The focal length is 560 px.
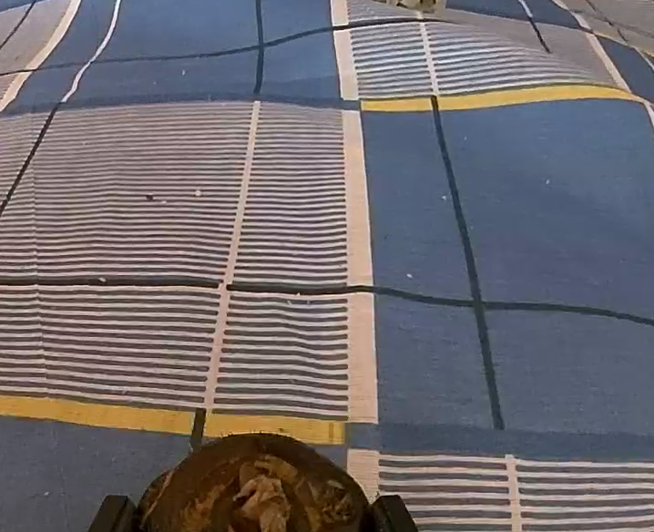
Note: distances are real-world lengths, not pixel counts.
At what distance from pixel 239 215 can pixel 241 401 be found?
2.86 inches

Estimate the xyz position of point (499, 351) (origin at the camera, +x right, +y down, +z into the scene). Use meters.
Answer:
(0.050, 0.023, 0.155)

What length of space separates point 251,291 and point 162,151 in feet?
0.280

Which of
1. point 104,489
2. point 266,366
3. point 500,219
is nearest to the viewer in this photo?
point 104,489

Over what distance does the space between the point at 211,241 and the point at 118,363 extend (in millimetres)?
53

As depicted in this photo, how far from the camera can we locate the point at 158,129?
0.740 feet

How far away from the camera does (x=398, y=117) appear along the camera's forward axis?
0.773 feet

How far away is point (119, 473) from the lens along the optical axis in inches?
4.82

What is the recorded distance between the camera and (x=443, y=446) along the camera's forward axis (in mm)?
133

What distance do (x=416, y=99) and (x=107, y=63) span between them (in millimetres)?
159

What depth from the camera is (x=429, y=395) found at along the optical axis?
0.472 ft

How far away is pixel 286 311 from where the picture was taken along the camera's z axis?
0.161 metres

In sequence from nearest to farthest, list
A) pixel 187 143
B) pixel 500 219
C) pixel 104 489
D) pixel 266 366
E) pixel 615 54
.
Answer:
pixel 104 489 < pixel 266 366 < pixel 500 219 < pixel 187 143 < pixel 615 54

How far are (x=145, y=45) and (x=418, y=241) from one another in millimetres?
196

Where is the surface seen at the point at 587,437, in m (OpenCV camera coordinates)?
(0.073, 0.044, 0.137)

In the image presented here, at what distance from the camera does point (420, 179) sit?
0.679 feet

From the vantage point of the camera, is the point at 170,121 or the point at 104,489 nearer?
the point at 104,489

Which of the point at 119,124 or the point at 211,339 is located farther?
the point at 119,124

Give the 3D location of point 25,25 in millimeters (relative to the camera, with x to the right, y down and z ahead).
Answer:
(-193, -172, 315)

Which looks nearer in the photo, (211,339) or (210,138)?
(211,339)

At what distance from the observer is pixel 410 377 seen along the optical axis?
14.8 cm

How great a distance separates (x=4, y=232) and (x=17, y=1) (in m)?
0.268

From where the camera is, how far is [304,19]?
26.2 centimetres
